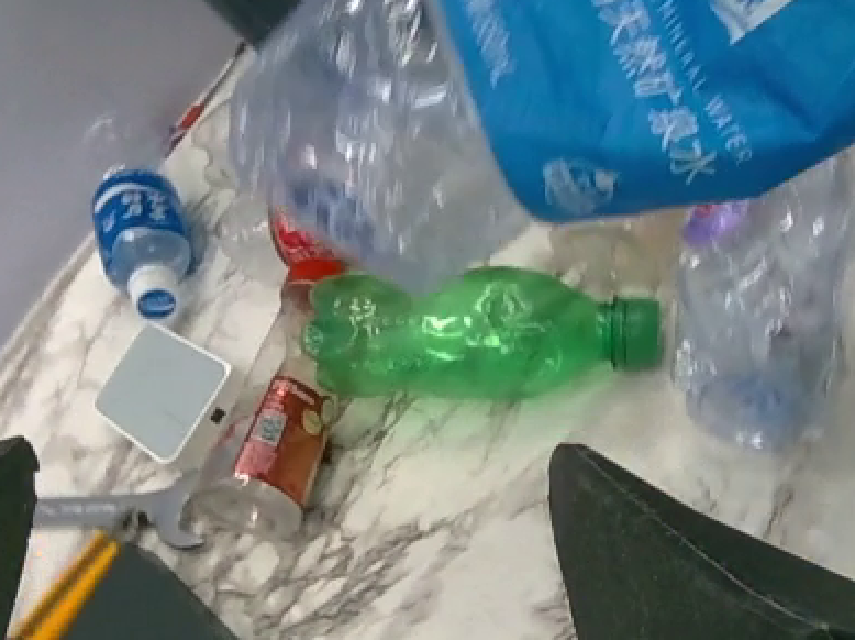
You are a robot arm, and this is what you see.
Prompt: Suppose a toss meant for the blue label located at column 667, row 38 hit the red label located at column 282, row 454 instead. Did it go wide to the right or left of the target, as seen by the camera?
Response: Left.

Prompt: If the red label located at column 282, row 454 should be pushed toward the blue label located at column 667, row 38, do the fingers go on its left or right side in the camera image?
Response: Left.

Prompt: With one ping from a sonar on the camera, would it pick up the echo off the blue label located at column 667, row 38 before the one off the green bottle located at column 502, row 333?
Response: Yes.

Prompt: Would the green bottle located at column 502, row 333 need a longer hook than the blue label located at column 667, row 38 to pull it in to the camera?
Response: Yes.

